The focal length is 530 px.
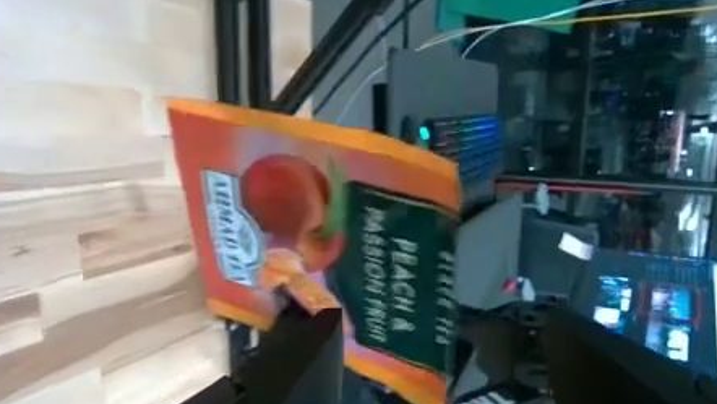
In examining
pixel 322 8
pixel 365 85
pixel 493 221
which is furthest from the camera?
pixel 493 221

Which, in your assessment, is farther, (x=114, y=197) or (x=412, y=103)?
(x=412, y=103)

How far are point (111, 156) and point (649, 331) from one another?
0.96 metres

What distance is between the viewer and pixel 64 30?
0.47 meters

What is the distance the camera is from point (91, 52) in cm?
49.8

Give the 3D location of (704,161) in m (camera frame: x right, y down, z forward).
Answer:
(2.242, -0.267, 3.218)

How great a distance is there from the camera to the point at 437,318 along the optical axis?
0.12m

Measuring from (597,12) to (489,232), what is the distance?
7.993 ft

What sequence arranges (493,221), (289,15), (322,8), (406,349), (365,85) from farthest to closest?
(493,221)
(365,85)
(322,8)
(289,15)
(406,349)

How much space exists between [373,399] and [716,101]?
12.522 feet

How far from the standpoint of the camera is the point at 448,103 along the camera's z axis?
1109 millimetres

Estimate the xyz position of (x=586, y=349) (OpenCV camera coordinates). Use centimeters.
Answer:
(3.7, 2.4, 8.1)

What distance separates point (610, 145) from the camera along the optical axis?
136.08 inches

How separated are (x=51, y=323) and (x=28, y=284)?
0.04 meters

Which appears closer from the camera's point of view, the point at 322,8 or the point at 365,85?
the point at 322,8

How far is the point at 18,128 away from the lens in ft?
1.47

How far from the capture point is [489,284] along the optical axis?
121.0cm

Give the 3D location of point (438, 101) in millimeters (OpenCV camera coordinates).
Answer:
(165, -202, 1065)

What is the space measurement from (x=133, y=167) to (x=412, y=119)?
0.53 meters

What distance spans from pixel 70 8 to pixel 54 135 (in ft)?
0.36

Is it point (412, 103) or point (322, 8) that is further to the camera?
point (412, 103)

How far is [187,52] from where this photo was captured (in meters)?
0.59

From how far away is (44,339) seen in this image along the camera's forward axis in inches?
18.60
